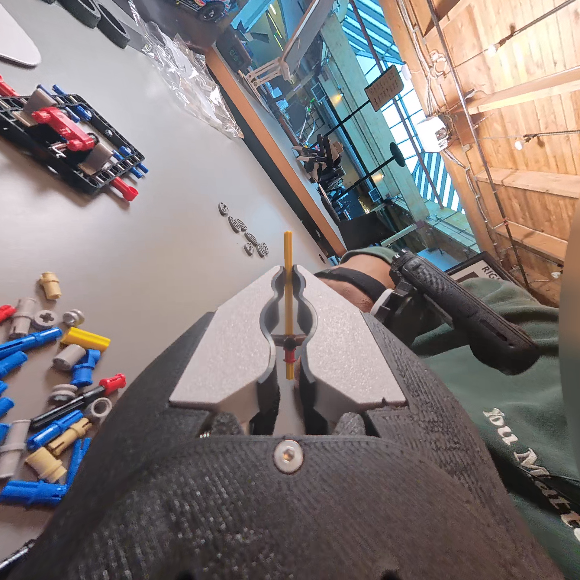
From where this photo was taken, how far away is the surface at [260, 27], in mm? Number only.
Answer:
3788
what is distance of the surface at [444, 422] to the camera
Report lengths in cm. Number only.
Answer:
6.0
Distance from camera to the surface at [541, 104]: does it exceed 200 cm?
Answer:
Yep
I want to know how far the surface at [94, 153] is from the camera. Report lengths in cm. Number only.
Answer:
15.2
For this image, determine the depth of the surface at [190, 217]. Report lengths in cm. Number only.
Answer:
24.2
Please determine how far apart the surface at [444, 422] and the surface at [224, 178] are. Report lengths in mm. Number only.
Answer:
407
